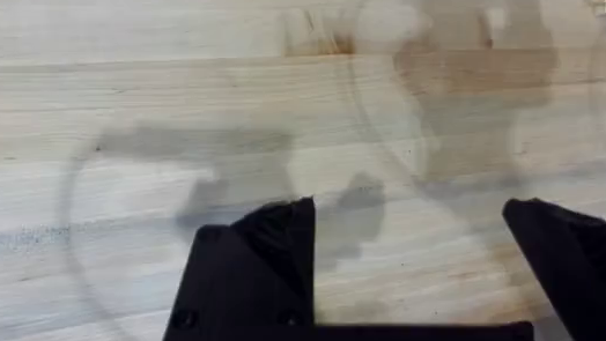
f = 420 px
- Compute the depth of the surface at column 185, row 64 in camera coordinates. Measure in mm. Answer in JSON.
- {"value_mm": 394}
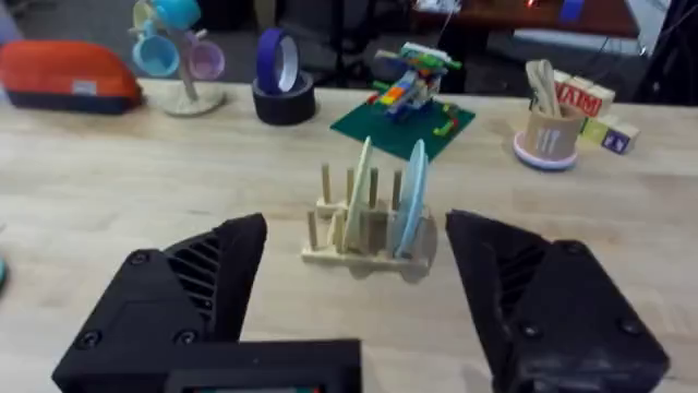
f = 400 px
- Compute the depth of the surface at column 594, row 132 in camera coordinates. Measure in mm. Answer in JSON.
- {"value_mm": 551}
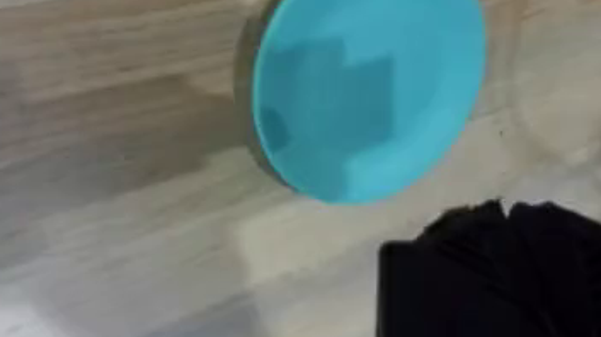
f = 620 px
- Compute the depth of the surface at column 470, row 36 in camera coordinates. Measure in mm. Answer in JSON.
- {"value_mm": 271}
